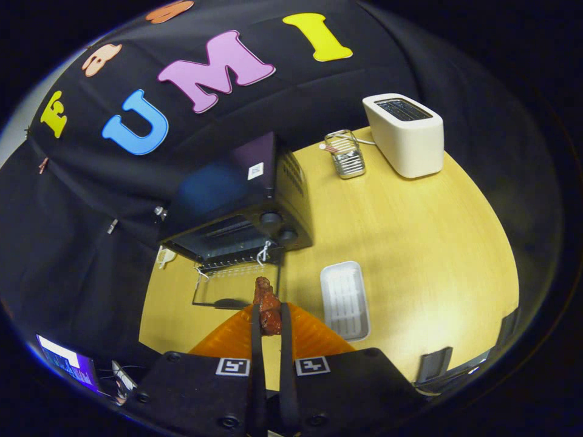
### Estimate the distance that separates the point at (224, 262) and the point at (206, 309). I need it in inches. A rough figure will do.
Around 7 inches.

### How far into the scene is the point at (141, 220), counting from the camera? I need it in inches. A rough figure will do.
Around 36 inches.

### Along the viewing direction, how far away is the point at (390, 128)? I need it in inches. A rough figure will do.
Around 13 inches.

### How distant is the point at (141, 244) from the point at (141, 220)? I need it in inches. A rough figure will do.
Around 8 inches.

### Estimate depth: the point at (206, 309). I need it in inches. A rough figure will do.
Around 18 inches.

### hey which is further back, the point at (142, 135) or the point at (285, 151)
The point at (142, 135).

### The point at (141, 244) or the point at (224, 262), which one's closer?
The point at (224, 262).

